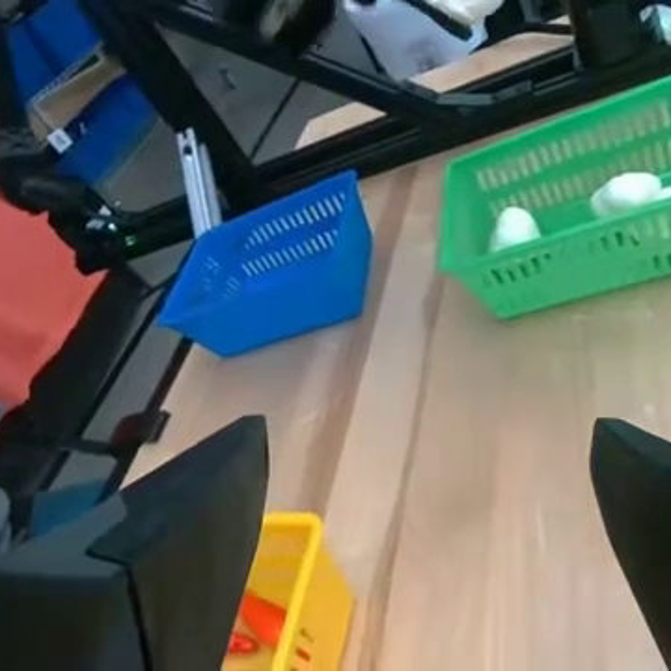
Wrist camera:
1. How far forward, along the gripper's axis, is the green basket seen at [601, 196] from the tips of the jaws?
252 millimetres.
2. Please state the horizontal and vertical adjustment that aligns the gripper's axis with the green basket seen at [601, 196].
115 millimetres right and 11 millimetres up.
